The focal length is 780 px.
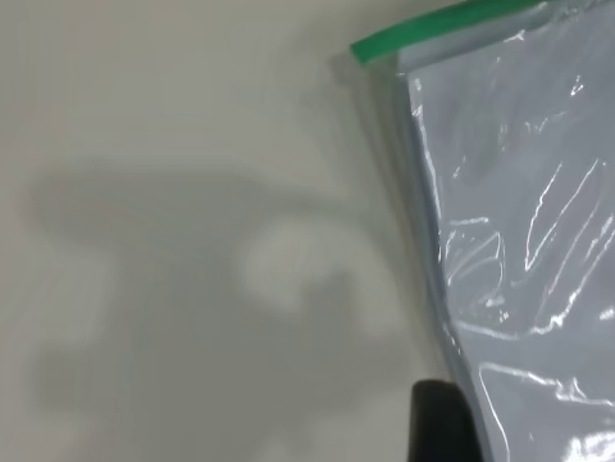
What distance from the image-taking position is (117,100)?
31.5cm

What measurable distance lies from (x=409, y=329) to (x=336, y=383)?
39 millimetres

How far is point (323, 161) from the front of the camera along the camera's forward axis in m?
0.331

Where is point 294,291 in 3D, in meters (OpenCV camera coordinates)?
(-0.006, 0.026, 0.331)

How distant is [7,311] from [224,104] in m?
0.118

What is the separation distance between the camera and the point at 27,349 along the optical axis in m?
0.310

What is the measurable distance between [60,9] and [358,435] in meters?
0.210

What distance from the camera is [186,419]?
0.322m

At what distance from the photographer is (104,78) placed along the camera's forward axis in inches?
12.35

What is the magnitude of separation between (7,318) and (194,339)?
72 mm

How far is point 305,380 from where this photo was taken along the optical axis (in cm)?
33.1

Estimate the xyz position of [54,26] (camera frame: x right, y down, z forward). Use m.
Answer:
(-0.098, -0.079, 0.311)

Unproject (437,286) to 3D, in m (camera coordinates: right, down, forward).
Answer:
(0.056, 0.024, 0.335)

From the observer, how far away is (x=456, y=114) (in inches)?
12.97

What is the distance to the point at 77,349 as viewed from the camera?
314mm

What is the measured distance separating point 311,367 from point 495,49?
0.505 ft

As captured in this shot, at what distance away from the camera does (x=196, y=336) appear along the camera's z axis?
325mm

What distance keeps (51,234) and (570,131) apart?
219 mm
